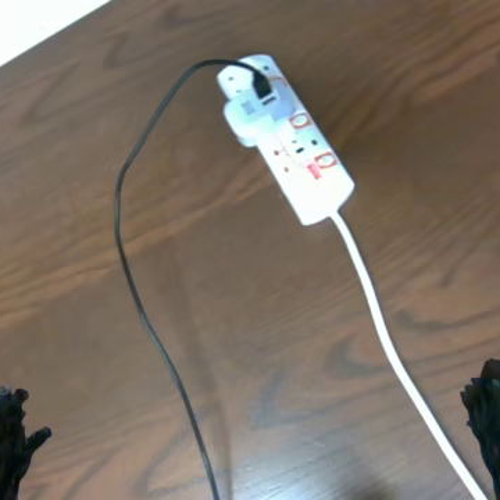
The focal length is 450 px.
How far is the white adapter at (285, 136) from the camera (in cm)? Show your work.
True size: about 6.6 cm
Edge pixels: (261, 153), (312, 119)
Size in the image = sqrt((312 - 261)^2 + (153 - 119)^2) = 61 px
Depth = focal length * true size / size in the image = 450 * 6.6 / 61 = 48.7 cm
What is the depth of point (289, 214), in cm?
48.5
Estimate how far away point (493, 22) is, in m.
0.489
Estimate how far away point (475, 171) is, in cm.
45.4
